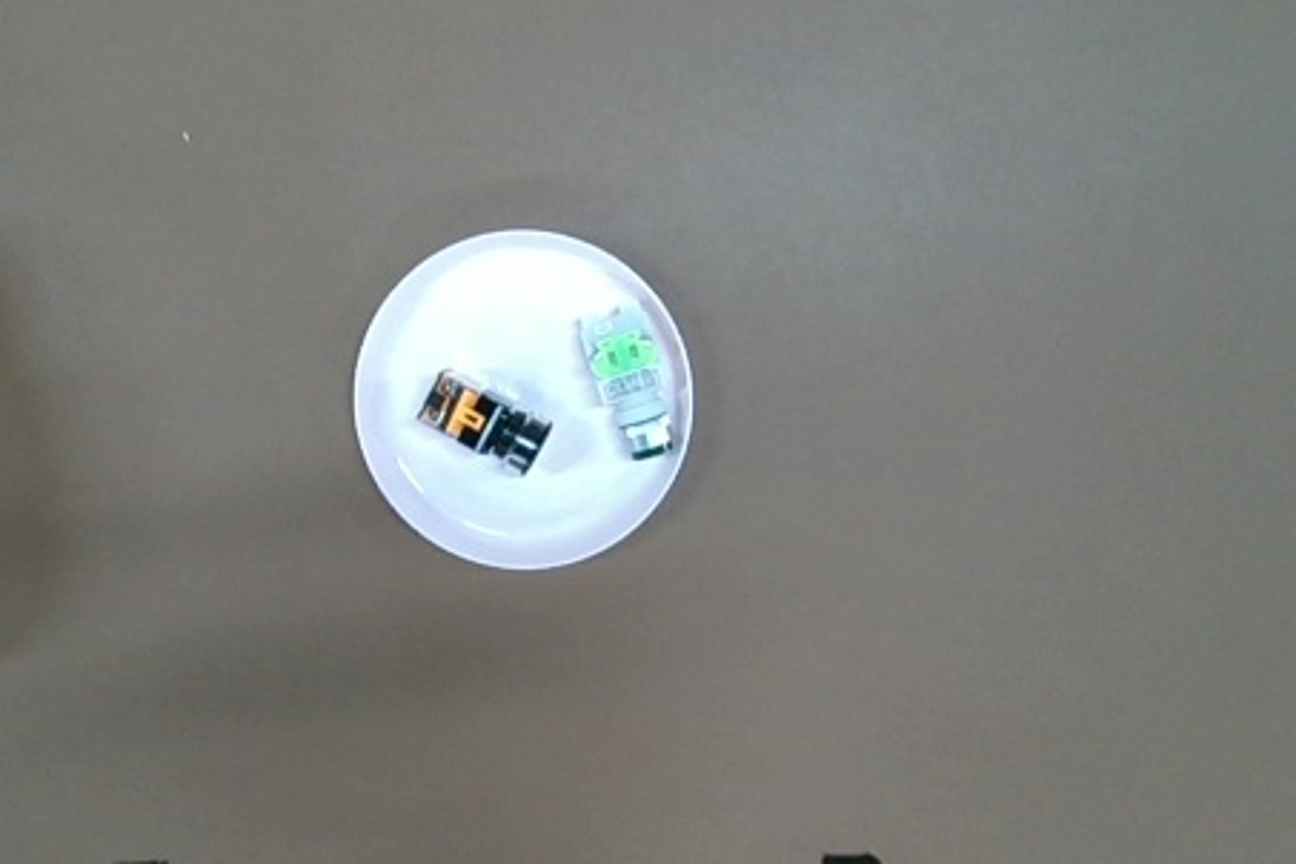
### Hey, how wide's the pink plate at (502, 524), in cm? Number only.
18.6

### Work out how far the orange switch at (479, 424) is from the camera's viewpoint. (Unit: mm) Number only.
585

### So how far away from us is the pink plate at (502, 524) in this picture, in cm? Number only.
62.7

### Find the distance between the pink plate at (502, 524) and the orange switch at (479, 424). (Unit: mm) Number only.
70

